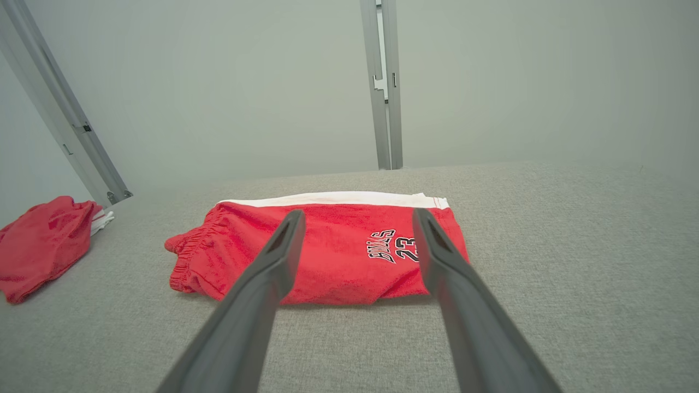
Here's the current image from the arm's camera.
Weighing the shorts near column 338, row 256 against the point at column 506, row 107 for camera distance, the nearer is the shorts near column 338, row 256.
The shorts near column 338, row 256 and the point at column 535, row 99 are 70.3 cm apart.
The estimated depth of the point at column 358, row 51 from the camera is 68.1 cm.
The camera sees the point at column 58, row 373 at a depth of 23.5 cm.
